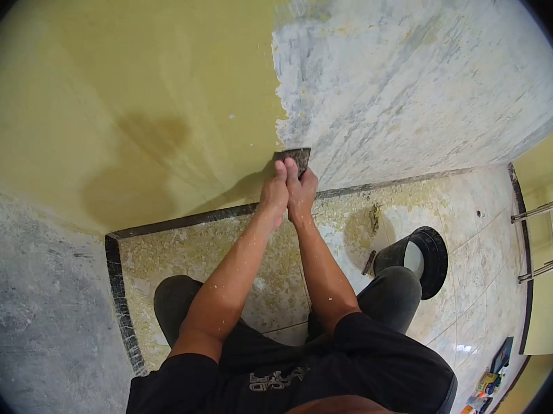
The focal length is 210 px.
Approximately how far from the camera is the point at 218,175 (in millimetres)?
427

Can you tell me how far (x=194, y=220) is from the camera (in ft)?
2.203

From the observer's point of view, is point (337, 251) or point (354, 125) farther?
point (337, 251)

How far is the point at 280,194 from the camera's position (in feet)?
1.238

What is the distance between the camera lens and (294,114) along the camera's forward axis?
0.965 feet

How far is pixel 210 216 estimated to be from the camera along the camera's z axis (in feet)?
2.278

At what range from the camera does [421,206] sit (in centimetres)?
84.9

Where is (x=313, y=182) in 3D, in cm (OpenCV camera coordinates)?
(7.3, -4.9, 41.0)

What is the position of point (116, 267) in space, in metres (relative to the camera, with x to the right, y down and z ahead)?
(-0.595, 0.227, 0.601)

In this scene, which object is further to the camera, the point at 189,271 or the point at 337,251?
the point at 337,251

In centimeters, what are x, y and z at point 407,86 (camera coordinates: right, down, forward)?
(20.9, -19.0, 24.7)

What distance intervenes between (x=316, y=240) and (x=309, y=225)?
3.3 centimetres

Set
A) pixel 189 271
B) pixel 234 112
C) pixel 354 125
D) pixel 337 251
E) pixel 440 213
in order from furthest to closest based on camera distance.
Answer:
1. pixel 440 213
2. pixel 337 251
3. pixel 189 271
4. pixel 354 125
5. pixel 234 112

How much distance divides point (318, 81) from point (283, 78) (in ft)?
0.157

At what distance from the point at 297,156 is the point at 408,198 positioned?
71.9 centimetres

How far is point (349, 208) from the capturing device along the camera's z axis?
79.9 centimetres

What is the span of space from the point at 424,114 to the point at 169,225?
79.4 cm

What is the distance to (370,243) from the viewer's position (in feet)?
2.531

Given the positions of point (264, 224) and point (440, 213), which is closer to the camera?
point (264, 224)

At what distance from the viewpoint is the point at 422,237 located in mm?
618

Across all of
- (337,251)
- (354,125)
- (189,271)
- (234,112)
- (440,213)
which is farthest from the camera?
(440,213)

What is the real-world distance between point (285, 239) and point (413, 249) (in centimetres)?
48.9

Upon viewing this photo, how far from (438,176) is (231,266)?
3.749 feet
